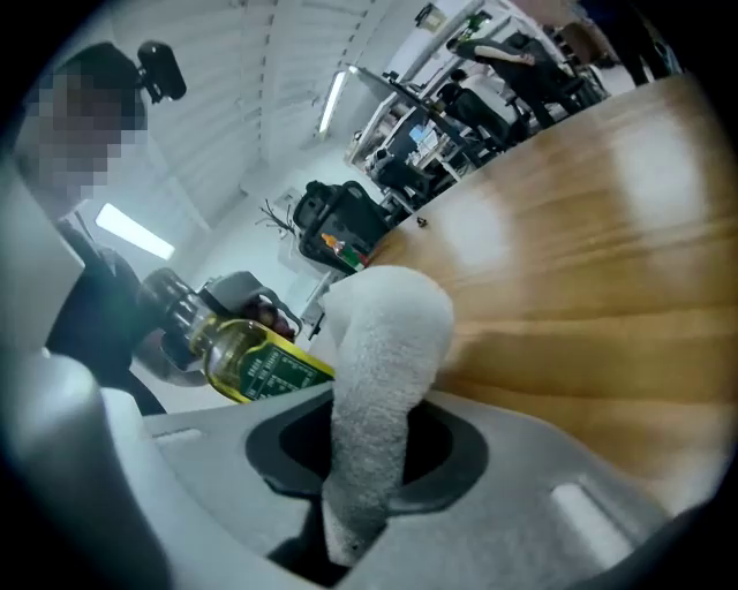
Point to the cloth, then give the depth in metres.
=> 386,345, 0.08 metres
